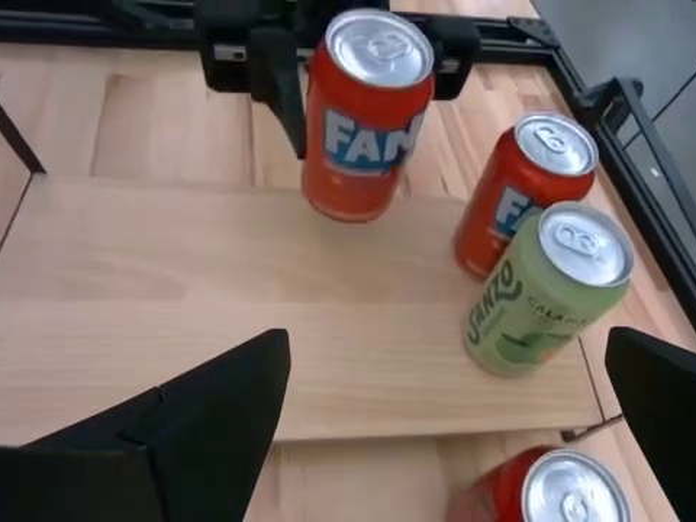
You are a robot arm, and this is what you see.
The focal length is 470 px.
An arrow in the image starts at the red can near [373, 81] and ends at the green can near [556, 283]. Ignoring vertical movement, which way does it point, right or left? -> right
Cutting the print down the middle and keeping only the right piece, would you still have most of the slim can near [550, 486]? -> yes
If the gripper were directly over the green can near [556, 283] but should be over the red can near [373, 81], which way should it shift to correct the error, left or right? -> left
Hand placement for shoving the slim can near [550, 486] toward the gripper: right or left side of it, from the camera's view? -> right
